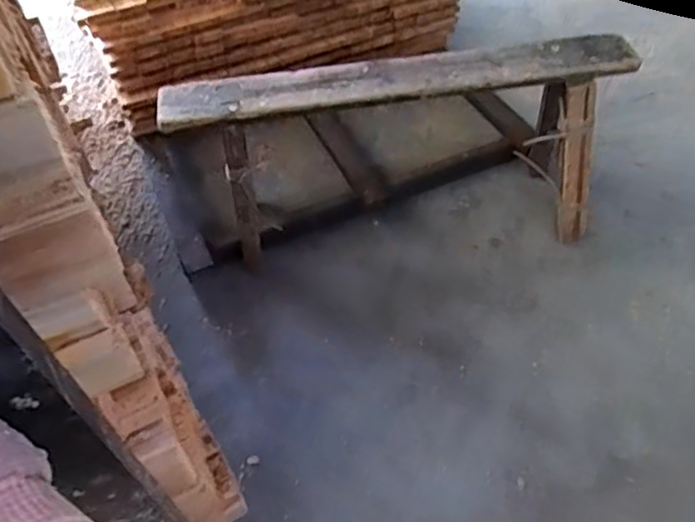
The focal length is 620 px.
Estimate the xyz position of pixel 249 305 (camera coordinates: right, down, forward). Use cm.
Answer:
(-22.7, 10.2, 144.5)

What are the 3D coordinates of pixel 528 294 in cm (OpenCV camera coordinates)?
(41.2, 7.6, 140.9)

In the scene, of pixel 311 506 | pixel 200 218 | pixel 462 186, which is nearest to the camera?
pixel 311 506

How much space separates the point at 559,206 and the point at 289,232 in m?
0.669

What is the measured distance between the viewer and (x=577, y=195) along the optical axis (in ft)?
4.783

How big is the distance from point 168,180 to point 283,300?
442mm

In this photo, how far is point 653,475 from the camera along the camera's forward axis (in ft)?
3.857

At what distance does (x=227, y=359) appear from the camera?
1345mm

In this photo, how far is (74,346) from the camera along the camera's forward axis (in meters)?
0.469

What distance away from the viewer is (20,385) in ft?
1.249

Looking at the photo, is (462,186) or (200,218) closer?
(200,218)

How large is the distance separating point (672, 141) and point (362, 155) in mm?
951

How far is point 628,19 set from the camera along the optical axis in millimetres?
2150

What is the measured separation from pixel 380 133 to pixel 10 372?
1.535 metres

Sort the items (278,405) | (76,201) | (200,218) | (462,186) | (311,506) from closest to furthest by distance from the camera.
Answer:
(76,201)
(311,506)
(278,405)
(200,218)
(462,186)

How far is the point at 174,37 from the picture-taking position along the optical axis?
1.521 m

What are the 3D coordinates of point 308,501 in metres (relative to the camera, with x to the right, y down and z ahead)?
(-0.073, 0.443, 1.148)

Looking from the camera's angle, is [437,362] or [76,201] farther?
[437,362]

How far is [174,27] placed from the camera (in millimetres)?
1510

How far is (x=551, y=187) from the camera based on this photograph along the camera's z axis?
5.287ft

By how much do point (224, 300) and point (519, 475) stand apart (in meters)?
0.741

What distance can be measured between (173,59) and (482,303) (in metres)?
0.965

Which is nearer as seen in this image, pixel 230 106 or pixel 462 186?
pixel 230 106
